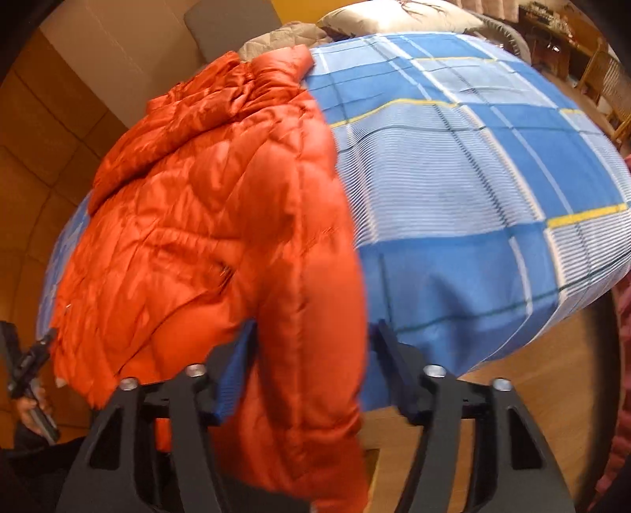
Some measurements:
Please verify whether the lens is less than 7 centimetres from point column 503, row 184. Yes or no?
No.
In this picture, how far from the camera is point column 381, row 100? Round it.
21 centimetres.
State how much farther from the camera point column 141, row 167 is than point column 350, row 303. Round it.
14 centimetres.
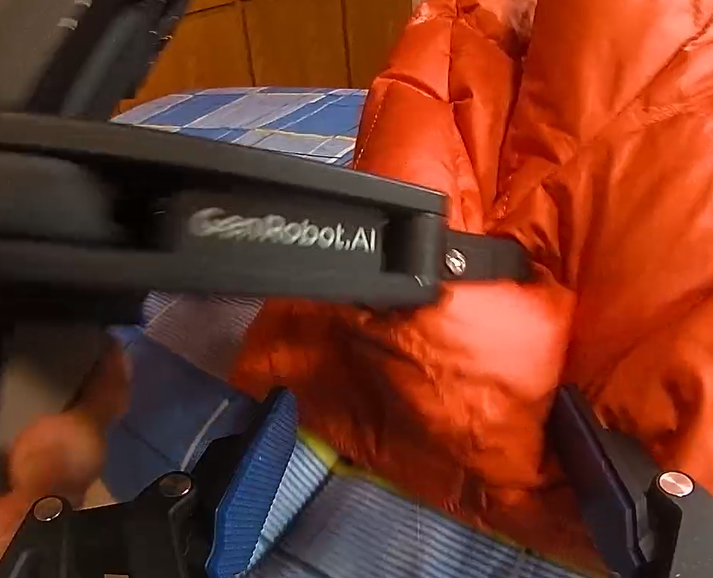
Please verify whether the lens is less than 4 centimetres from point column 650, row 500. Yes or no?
No.
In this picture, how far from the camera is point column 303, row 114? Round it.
58 centimetres.
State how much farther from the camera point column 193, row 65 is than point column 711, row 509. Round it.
93 centimetres.
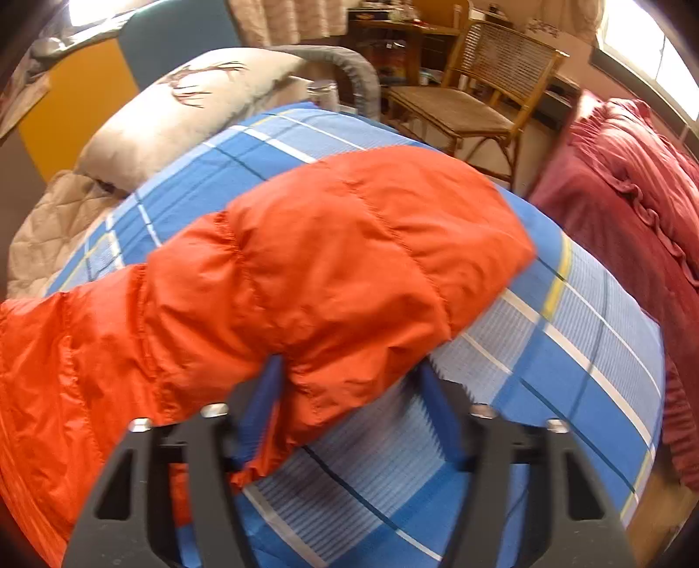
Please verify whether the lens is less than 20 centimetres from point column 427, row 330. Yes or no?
Yes.
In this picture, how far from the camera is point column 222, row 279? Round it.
10 centimetres.
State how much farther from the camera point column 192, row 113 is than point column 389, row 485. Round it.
24 centimetres.
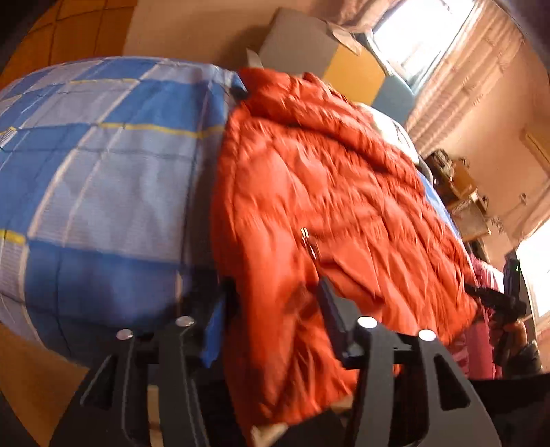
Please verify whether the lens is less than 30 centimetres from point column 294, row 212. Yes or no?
Yes.
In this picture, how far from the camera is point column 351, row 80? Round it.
95 centimetres.
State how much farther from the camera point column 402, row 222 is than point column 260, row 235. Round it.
10 centimetres.
